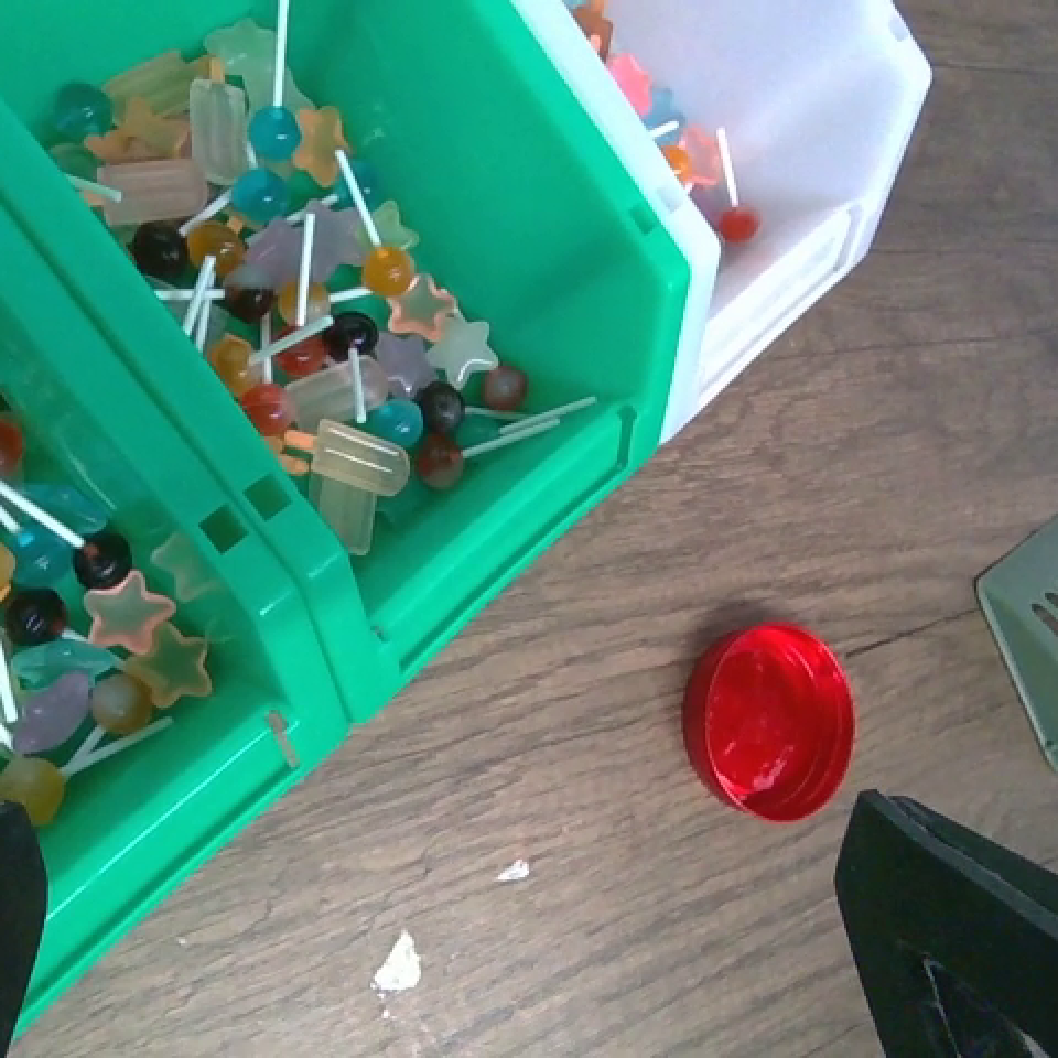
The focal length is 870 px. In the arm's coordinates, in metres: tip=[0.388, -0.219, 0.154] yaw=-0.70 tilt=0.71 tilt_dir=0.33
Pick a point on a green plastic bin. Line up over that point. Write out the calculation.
Green plastic bin: pixel (155, 810)
Where the gripper would land: (256, 766)
Error right in the picture ≈ -0.021 m
Error up in the picture ≈ -0.007 m
Picture right, in the arm's axes = (cos(yaw), sin(yaw)) = (cos(-0.70), sin(-0.70)) = (0.765, -0.644)
Picture up, in the arm's axes = (-sin(yaw), cos(yaw)) = (0.644, 0.765)
Move = error right · picture right + error up · picture up = -0.021 · (0.765, -0.644) + (-0.007) · (0.644, 0.765) = (-0.021, 0.008) m
Goal = tip + move = (0.388, -0.219) + (-0.021, 0.008) = (0.367, -0.211) m
Distance to move = √((-0.021)² + 0.008²) = 0.022 m
Lined up already (within 0.02 m)? 0.022 ≥ 0.02, so no
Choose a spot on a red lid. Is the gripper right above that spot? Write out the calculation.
Red lid: pixel (768, 710)
Where the gripper would land: (256, 766)
Error right in the picture ≈ 0.184 m
Error up in the picture ≈ 0.006 m
Picture right, in the arm's axes = (cos(yaw), sin(yaw)) = (cos(-0.70), sin(-0.70)) = (0.765, -0.644)
Picture up, in the arm's axes = (-sin(yaw), cos(yaw)) = (0.644, 0.765)
Move = error right · picture right + error up · picture up = 0.184 · (0.765, -0.644) + 0.006 · (0.644, 0.765) = (0.145, -0.114) m
Goal = tip + move = (0.388, -0.219) + (0.145, -0.114) = (0.533, -0.333) m
Distance to move = √(0.145² + (-0.114)²) = 0.184 m
Lined up (within 0.02 m)? 0.184 ≥ 0.02, so no
